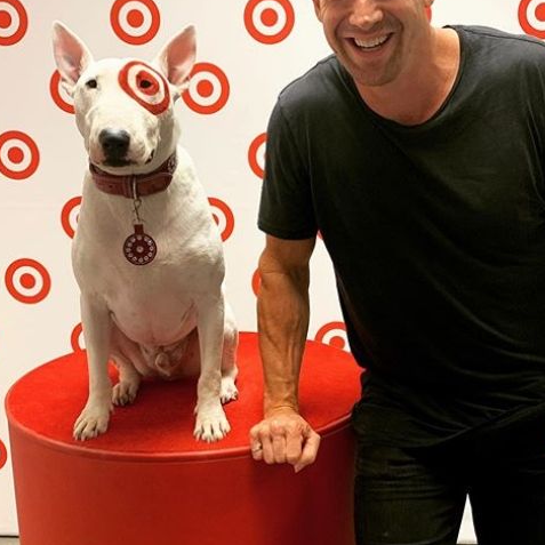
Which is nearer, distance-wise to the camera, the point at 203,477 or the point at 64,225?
the point at 203,477

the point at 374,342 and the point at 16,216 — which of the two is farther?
the point at 16,216

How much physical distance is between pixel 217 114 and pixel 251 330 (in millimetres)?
523

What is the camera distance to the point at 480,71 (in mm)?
1044

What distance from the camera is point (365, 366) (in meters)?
1.25

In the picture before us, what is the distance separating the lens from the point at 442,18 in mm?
1744

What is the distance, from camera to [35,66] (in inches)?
72.1

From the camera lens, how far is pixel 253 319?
1952 millimetres

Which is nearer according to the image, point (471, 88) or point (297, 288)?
point (471, 88)

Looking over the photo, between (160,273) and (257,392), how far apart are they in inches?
13.4

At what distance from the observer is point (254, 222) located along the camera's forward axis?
6.18 ft

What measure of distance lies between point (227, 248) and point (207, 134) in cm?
28

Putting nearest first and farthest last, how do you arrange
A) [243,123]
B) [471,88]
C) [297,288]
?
[471,88] → [297,288] → [243,123]

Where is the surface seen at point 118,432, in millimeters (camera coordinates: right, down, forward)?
(-237, 246, 1219)

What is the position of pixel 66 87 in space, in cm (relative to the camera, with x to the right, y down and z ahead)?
(-29, -27, 113)

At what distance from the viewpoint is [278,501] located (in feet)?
3.84

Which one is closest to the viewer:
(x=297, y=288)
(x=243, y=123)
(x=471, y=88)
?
(x=471, y=88)

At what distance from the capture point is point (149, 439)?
1.19 m

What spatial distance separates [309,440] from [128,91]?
0.55 meters

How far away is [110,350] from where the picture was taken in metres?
1.31

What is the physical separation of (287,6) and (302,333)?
85cm

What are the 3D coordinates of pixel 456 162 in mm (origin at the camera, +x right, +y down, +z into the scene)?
(248, -148, 1045)

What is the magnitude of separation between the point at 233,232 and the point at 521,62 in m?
0.98
